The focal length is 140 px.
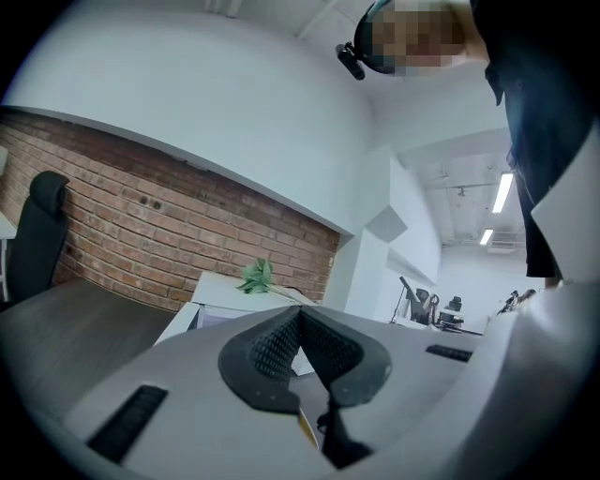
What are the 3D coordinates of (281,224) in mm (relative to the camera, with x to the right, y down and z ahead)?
(-97, -75, 752)

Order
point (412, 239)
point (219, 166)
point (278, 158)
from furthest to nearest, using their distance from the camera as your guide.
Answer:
point (412, 239), point (278, 158), point (219, 166)

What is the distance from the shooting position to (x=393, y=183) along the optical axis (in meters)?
0.785

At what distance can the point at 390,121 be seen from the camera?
0.973m

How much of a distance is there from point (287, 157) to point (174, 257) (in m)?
0.677

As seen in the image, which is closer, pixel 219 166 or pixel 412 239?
pixel 219 166

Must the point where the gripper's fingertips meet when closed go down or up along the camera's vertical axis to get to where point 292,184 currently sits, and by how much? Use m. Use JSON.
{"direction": "up", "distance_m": 0.308}

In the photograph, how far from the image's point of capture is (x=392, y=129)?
94.4 centimetres

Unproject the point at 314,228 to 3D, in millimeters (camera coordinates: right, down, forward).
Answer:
(91, -63, 869)

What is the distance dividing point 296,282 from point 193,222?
2.037 ft

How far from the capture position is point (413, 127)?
2.553ft

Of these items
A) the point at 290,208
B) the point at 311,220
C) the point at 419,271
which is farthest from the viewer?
the point at 419,271

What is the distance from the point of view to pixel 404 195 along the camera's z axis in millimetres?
888

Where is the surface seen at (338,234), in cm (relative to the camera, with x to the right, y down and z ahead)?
(27.8, -2.5, 98.7)

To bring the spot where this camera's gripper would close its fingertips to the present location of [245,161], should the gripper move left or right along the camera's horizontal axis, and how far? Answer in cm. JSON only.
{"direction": "left", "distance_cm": 23.1}

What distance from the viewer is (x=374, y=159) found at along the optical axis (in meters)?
0.906

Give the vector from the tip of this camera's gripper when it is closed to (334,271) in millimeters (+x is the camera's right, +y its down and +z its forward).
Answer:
(225, 172, 823)

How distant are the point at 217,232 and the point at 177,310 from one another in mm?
420

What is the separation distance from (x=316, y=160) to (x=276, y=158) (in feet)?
0.794

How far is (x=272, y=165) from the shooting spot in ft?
1.901

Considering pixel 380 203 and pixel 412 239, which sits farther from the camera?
pixel 412 239

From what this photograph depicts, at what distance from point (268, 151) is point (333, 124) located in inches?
22.66

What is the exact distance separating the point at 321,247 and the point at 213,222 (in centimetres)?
63.0

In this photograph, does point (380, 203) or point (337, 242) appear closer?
point (380, 203)

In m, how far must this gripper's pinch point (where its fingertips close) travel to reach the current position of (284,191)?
0.573

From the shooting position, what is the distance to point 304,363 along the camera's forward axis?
0.388 meters

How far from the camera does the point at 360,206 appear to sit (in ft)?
2.959
